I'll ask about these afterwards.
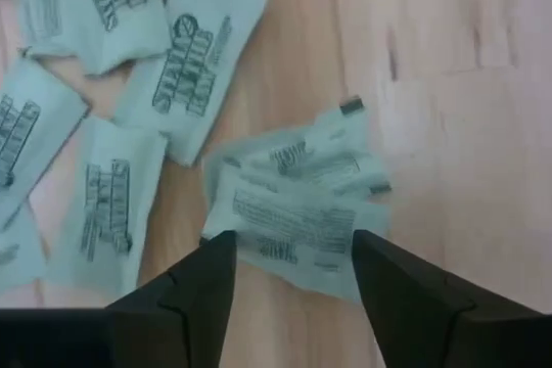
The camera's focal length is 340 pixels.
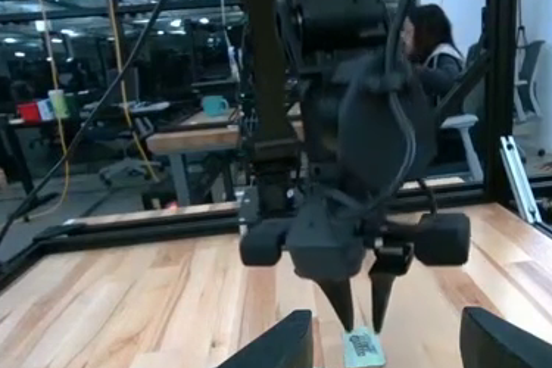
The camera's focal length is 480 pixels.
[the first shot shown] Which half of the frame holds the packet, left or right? Left.
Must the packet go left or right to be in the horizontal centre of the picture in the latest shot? Left.
